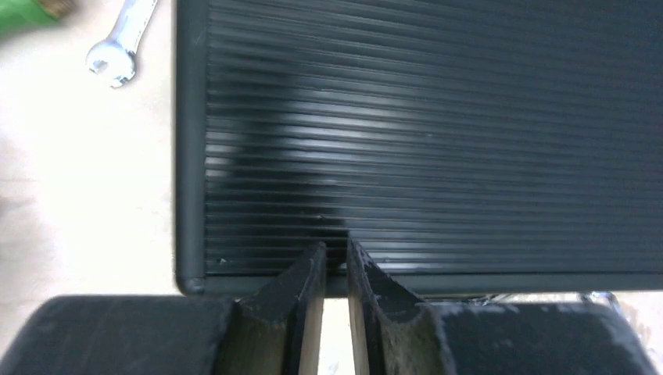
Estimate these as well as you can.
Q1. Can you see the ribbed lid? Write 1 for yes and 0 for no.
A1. 1

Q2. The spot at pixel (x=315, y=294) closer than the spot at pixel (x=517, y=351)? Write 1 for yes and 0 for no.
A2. 0

